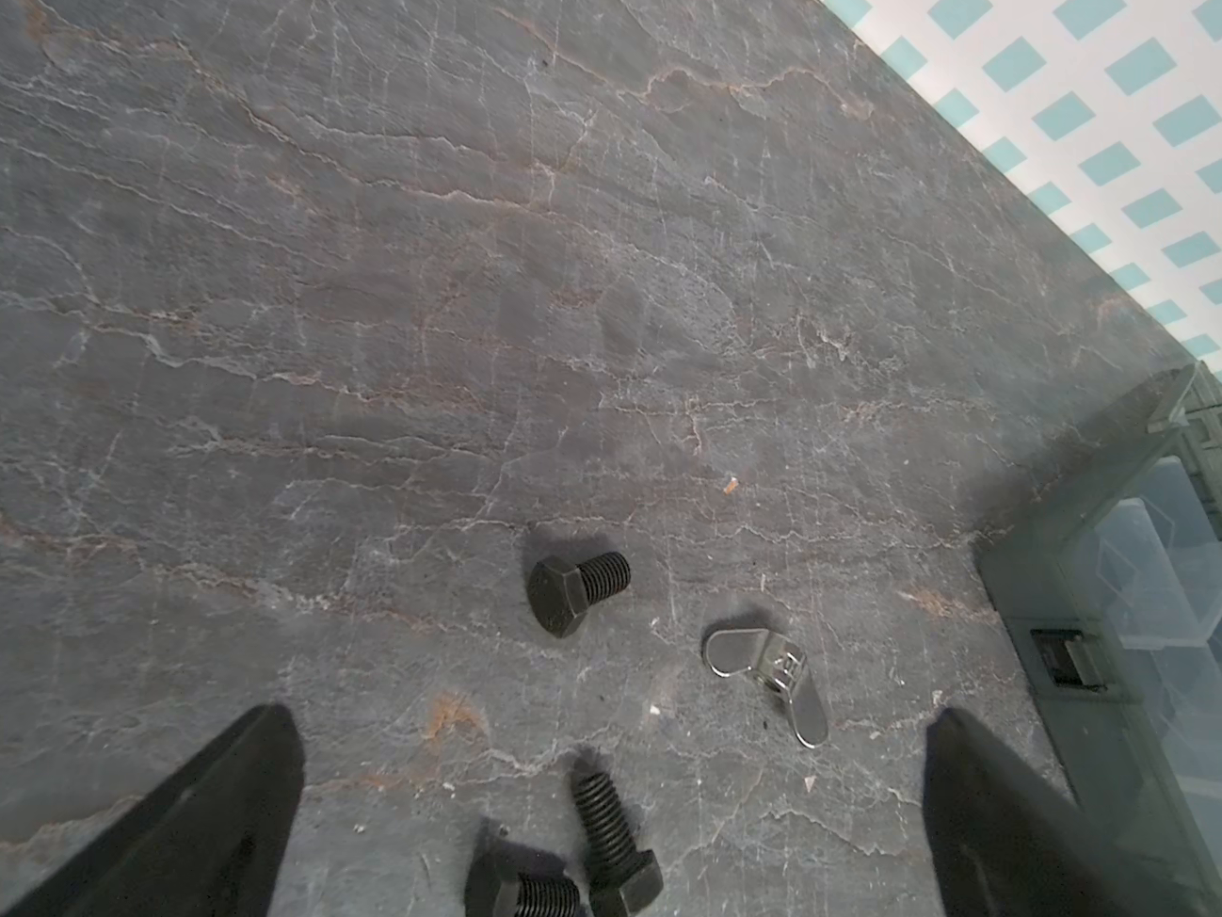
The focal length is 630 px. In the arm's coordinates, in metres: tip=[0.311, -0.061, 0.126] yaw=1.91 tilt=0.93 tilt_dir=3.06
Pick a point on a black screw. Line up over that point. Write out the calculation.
Black screw: at (625, 870)
Where the gripper would land: (407, 696)
Gap right in the image: about 0.065 m
Gap up in the image: about -0.046 m
Image right, in the arm's axes = (cos(yaw), sin(yaw)) = (cos(1.91), sin(1.91)) = (-0.333, 0.943)
Image up, in the arm's axes = (-sin(yaw), cos(yaw)) = (-0.943, -0.333)
Move = gap right * image right + gap up * image up = 0.065 * (-0.333, 0.943) + (-0.046) * (-0.943, -0.333) = (0.022, 0.077) m
Goal = tip + move = (0.311, -0.061) + (0.022, 0.077) = (0.333, 0.016) m
Length of the move = sqrt(0.022^2 + 0.077^2) = 0.080 m
Lined up to begin with (within 0.02 m)? 0.080 >= 0.02, so no
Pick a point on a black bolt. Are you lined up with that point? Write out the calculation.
Black bolt: at (563, 587)
Where the gripper would land: (407, 696)
Gap right in the image: about 0.042 m
Gap up in the image: about 0.030 m
Image right, in the arm's axes = (cos(yaw), sin(yaw)) = (cos(1.91), sin(1.91)) = (-0.333, 0.943)
Image up, in the arm's axes = (-sin(yaw), cos(yaw)) = (-0.943, -0.333)
Move = gap right * image right + gap up * image up = 0.042 * (-0.333, 0.943) + 0.030 * (-0.943, -0.333) = (-0.042, 0.030) m
Goal = tip + move = (0.311, -0.061) + (-0.042, 0.030) = (0.269, -0.031) m
Length of the move = sqrt((-0.042)^2 + 0.030^2) = 0.052 m
Lined up (within 0.02 m)? 0.052 >= 0.02, so no
